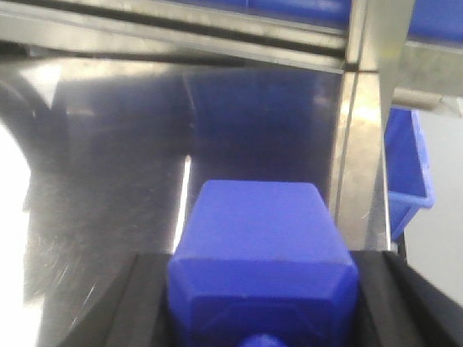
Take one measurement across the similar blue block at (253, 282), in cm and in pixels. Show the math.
True size ≈ 4.2 cm
Endpoints: (169, 282), (357, 282)
Size in pixels = 357 − 169 = 188 px
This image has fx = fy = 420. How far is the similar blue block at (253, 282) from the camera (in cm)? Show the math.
Depth = focal length × true size ÷ size in pixels = 420 × 4.2 ÷ 188 = 9.4 cm
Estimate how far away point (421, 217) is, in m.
1.222
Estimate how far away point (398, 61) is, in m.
0.514
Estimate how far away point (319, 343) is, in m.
0.093
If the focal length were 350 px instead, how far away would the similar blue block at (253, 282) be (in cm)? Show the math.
Depth = focal length × true size ÷ size in pixels = 350 × 4.2 ÷ 188 = 7.8 cm
